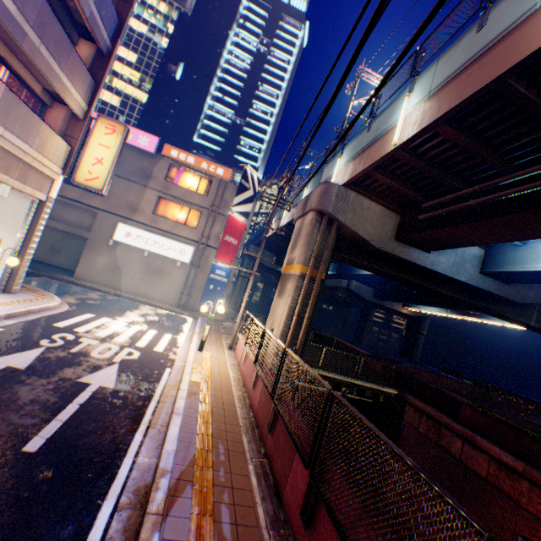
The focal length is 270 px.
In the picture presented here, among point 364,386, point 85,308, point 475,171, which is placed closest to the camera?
point 475,171

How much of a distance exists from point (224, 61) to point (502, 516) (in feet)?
220

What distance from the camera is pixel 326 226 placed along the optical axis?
13.3m

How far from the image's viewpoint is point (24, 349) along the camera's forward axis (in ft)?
24.7

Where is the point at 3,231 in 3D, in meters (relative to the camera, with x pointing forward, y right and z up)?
(11.49, -11.33, 1.67)

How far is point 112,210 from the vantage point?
71.4 ft

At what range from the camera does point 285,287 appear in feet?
45.9

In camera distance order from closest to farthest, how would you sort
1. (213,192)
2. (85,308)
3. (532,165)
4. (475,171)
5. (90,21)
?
(532,165), (475,171), (90,21), (85,308), (213,192)

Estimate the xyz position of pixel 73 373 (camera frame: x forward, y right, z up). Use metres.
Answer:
(7.11, -5.16, -2.70)

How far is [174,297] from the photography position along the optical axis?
22641 millimetres

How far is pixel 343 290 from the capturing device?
42781mm

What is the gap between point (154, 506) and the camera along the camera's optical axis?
3.76m

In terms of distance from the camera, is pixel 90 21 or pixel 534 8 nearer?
pixel 534 8

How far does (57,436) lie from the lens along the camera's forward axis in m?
4.76

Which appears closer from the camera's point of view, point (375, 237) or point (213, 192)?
point (375, 237)

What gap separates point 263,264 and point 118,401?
32.5 m

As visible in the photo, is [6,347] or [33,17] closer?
[6,347]

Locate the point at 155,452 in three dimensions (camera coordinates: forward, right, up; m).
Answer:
(5.10, -2.17, -3.43)

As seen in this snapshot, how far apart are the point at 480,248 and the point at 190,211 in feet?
67.2

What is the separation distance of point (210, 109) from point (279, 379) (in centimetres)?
5715

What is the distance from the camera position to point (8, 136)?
29.0 feet

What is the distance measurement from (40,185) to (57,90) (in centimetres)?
374

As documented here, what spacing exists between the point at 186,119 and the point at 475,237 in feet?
175
